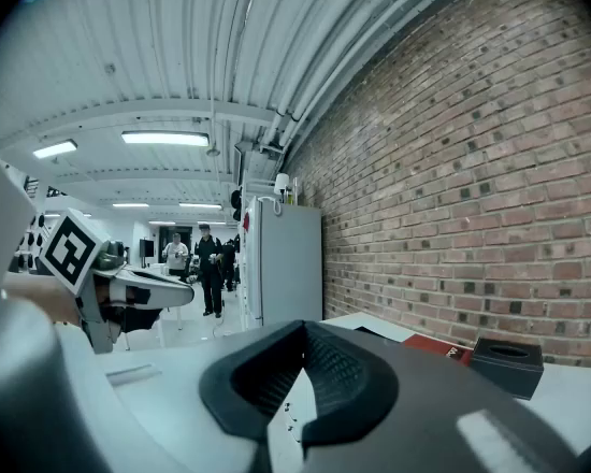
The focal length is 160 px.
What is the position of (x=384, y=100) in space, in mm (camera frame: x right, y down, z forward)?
(519, -829, 735)

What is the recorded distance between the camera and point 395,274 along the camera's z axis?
711 millimetres

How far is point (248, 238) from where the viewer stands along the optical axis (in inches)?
48.72

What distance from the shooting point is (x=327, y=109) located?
1.36 metres

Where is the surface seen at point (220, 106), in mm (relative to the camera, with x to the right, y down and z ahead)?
(-862, -1475, 1498)

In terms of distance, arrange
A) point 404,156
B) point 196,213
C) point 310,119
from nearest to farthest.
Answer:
1. point 404,156
2. point 310,119
3. point 196,213

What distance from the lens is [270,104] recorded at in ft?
5.41

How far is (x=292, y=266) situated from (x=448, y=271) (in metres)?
0.93

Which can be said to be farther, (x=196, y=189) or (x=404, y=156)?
(x=196, y=189)

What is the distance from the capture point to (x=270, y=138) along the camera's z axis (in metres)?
1.80

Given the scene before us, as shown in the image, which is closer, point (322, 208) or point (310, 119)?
point (322, 208)

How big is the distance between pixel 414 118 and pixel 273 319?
146.9 cm

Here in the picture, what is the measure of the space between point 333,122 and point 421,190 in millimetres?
1068

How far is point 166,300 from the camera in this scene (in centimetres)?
15.3

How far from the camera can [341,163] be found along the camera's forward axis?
3.807ft

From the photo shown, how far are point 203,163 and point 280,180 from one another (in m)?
2.29

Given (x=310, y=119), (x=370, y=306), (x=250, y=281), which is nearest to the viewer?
(x=370, y=306)

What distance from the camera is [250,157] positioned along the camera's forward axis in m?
2.26

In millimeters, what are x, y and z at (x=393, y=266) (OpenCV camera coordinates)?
(495, 147, 728)

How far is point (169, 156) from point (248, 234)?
2741 millimetres

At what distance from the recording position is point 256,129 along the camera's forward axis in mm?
2064

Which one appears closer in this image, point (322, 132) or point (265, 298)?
point (265, 298)

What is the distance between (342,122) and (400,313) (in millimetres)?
1402
